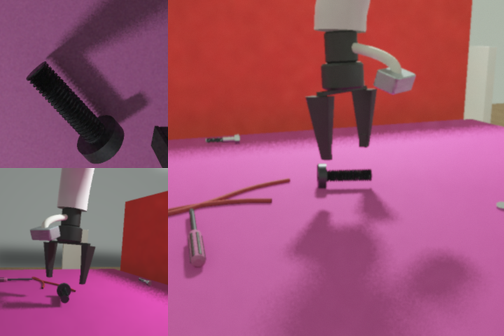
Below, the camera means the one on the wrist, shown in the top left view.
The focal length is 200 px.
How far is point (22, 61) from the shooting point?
15.5 cm

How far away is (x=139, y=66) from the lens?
0.537 ft

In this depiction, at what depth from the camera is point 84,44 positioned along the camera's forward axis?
0.503ft

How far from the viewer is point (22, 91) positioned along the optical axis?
0.541ft

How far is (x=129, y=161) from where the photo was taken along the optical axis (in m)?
0.199

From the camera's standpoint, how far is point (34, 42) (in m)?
0.150

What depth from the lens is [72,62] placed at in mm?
158

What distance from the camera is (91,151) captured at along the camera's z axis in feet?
0.489

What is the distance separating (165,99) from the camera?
0.176 metres
